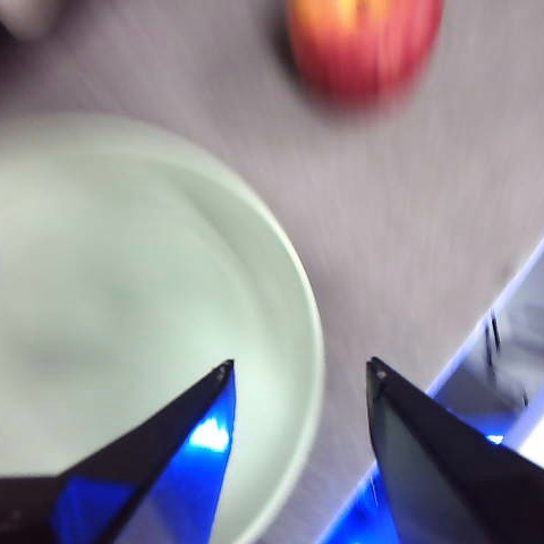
(1) Compute the lateral displacement of the pale green plate seen at (108, 263) from the center of the fingertips. Answer in m. Roughly is fine.
Solution: My estimate is 0.09 meters left.
(2) tcp to the apple seen at (359, 50) along the approach axis, how far
Answer in m. Roughly is fine.
Solution: It's 0.13 meters.
(3) Advance the TCP 0.2 meters along its approach direction: would it remain short of the pale green plate seen at (108, 263)?
Solution: nope
(4) How far do you have to raise or lower the gripper, in its own frame, to point straight at the apple seen at (359, 50)? Answer in m. Roughly is fine.
Solution: Roughly 0.08 meters up.
